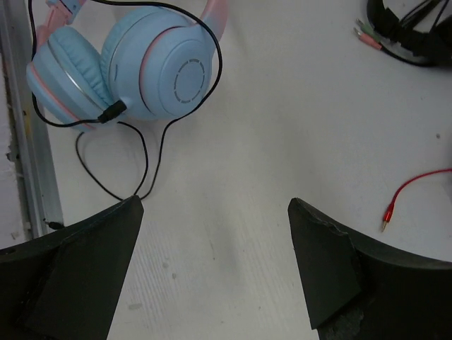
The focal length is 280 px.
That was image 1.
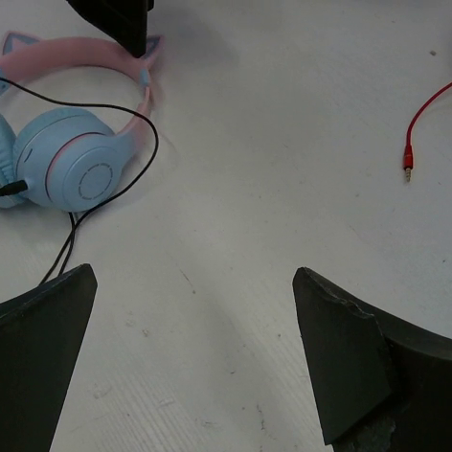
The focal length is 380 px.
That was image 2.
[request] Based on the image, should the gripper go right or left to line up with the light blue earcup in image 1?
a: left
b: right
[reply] a
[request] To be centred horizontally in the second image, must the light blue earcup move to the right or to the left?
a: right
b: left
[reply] a
